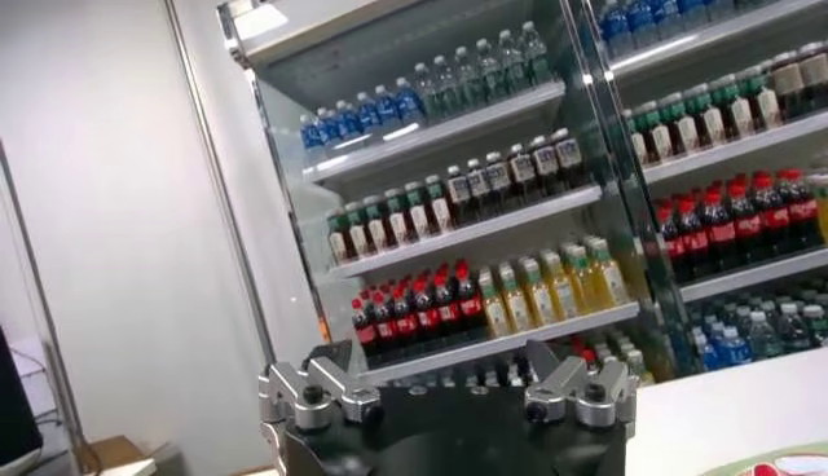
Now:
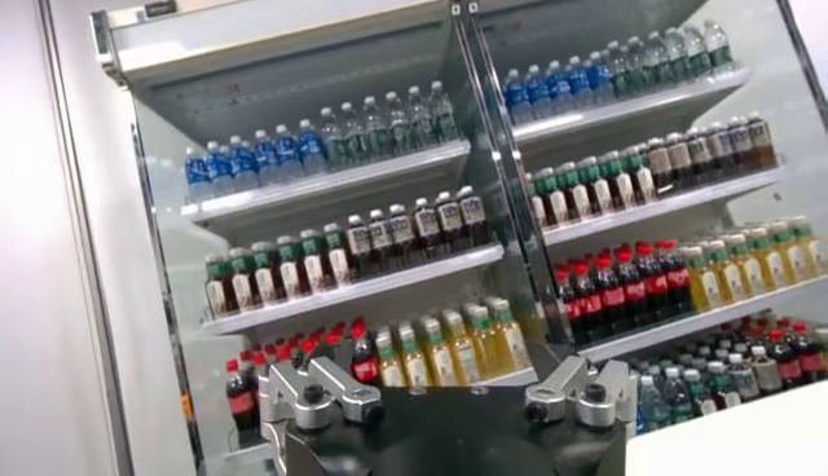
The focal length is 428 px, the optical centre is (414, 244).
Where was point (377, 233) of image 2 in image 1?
[475, 181]
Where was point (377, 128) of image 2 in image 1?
[469, 78]
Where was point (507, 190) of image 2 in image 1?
[604, 130]
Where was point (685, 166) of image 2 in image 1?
[822, 81]
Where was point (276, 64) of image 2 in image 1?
[371, 27]
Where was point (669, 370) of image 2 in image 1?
[786, 306]
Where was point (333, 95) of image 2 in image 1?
[426, 47]
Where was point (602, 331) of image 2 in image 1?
[708, 268]
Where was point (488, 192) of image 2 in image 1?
[585, 131]
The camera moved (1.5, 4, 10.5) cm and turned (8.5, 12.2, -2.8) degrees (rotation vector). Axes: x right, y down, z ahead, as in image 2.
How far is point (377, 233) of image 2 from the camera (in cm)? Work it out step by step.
Same point in image 1: (475, 181)
Lens distortion: small
With the camera's turn undone = (475, 181) rotated by (-8.5, -12.2, 2.8) degrees = (385, 246)
Parallax in y = 246 - 233 = 13 px
Pixels from centre = 246 - 244 = 2 px
Depth = (focal length * move down - pixels from centre * move ahead) / parallax = (428 * 4 - 2 * 10.5) / 13 = (1712 - 21) / 13 = 1691 / 13 = 130.1 cm
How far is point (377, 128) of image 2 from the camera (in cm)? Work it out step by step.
Same point in image 1: (469, 78)
Lens distortion: small
With the camera's turn undone = (469, 78) rotated by (-8.5, -12.2, 2.8) degrees = (383, 149)
Parallax in y = 149 - 128 = 21 px
Pixels from centre = 149 - 244 = -95 px
Depth = (focal length * move down - pixels from centre * move ahead) / parallax = (428 * 4 - (-95) * 10.5) / 21 = (1712 - (-997.5)) / 21 = 2709.5 / 21 = 129.0 cm
